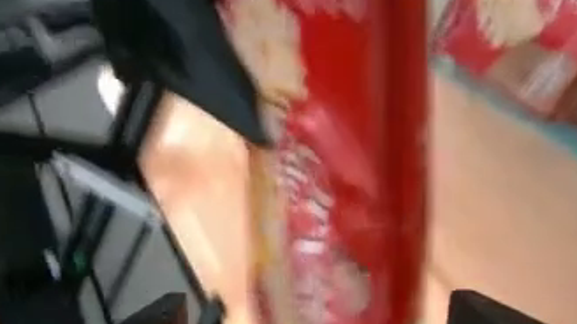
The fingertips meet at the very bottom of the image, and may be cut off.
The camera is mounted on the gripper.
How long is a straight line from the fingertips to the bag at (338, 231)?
My estimate: 35 millimetres.
